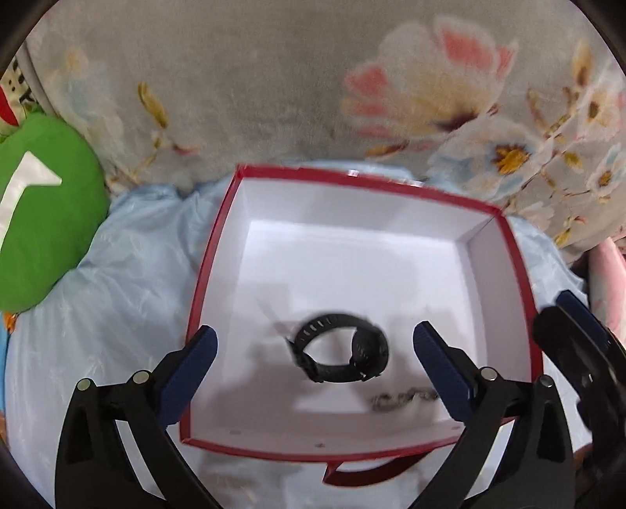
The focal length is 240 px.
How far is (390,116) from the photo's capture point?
22.8 cm

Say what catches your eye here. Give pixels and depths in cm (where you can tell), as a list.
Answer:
- green round cushion [43,219]
- black watch [340,347]: 22.9 cm
- pink pillow [610,270]
- red box [213,251]: 18.3 cm

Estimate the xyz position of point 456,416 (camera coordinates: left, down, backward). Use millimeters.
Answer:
(-51, 58, -60)

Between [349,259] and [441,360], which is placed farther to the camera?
[349,259]

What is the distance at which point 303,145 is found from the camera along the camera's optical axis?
0.916 feet

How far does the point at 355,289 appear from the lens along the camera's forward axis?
0.264 meters

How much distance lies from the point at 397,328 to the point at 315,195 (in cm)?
17.0

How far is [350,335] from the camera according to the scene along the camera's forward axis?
236mm

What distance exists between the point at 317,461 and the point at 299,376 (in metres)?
0.106

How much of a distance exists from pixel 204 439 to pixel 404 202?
288 millimetres

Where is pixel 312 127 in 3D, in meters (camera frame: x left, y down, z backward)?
(0.001, -0.147, -0.254)

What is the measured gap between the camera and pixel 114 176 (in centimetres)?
29.6

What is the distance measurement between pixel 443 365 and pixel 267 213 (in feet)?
0.812

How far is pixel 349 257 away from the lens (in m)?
0.284

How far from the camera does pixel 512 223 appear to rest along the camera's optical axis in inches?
13.41

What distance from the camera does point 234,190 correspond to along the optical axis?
21.9 centimetres

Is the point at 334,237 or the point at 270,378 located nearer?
the point at 270,378

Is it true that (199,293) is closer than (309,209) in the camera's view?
Yes
